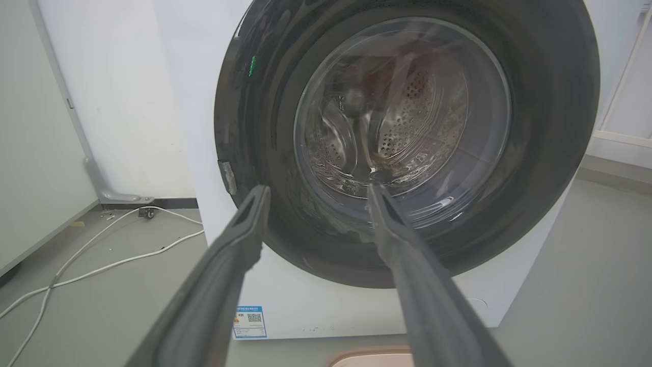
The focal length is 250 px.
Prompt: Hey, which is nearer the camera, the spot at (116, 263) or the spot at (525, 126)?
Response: The closer one is the spot at (525, 126).

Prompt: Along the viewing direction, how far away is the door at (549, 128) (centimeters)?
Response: 31.9 cm.

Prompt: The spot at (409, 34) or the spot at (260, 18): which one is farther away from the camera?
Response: That would be the spot at (409, 34).

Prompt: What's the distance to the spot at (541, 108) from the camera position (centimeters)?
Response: The camera is 31.3 cm from the spot at (541, 108).

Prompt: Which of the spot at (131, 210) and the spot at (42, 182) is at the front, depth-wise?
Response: I'd say the spot at (42, 182).

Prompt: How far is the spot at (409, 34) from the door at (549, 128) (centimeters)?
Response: About 22.2 cm apart.

